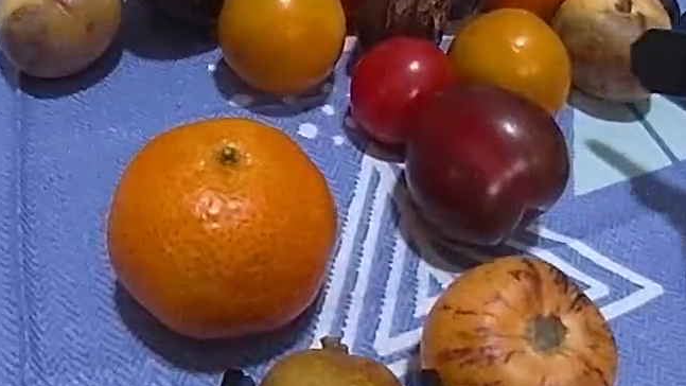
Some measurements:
I'm curious how wide the orange fruit located at column 221, row 225 is.
A) 13.0 centimeters
B) 22.0 centimeters
C) 4.5 centimeters
D) 7.7 centimeters
C
Depth to the tan round fruit located at column 55, row 14, please.
A) 16.9 centimeters
B) 6.1 centimeters
C) 10.2 centimeters
D) 3.7 centimeters
A
Determine whether the small red tomato located at column 397, row 76 or the orange fruit located at column 221, row 225 is closer to the camera.
A) the orange fruit
B) the small red tomato
A
